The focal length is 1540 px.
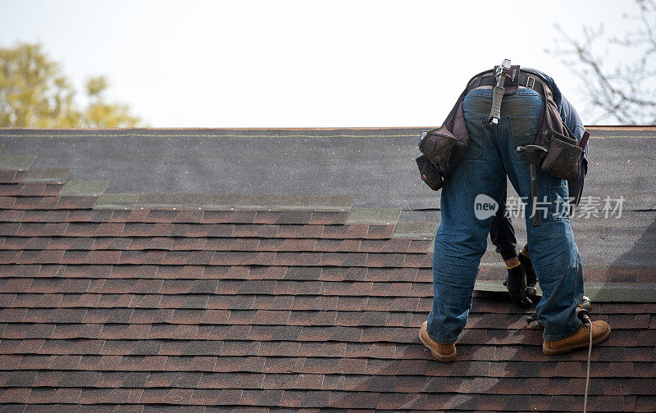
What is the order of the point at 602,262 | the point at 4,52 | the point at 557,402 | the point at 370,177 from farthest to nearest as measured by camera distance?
1. the point at 4,52
2. the point at 370,177
3. the point at 602,262
4. the point at 557,402

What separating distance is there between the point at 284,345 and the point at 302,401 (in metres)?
0.63

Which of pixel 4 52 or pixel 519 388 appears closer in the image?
pixel 519 388

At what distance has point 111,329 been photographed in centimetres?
898

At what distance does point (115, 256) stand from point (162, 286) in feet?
2.06

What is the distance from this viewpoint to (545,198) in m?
7.61

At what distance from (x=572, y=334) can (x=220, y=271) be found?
2560 mm

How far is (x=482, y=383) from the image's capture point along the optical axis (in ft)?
25.2

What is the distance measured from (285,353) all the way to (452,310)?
103 centimetres

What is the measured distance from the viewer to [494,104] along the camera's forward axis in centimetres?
761

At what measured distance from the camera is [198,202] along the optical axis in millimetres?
10547

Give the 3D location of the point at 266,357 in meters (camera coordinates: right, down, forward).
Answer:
(-0.33, 0.82, 8.34)

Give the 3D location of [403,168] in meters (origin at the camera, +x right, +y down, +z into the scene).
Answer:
(0.52, -0.27, 10.75)

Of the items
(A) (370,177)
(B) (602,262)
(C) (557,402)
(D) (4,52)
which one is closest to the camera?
(C) (557,402)

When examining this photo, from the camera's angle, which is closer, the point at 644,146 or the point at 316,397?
the point at 316,397

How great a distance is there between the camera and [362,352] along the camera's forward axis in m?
8.22

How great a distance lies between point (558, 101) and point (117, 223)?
3630mm

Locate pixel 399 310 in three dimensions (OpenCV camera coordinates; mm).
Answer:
(401, 580, 8617)

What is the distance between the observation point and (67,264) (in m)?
9.85

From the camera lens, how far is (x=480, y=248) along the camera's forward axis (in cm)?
785

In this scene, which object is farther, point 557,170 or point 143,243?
point 143,243

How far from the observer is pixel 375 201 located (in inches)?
402

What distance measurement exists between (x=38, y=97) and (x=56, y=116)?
4.17ft
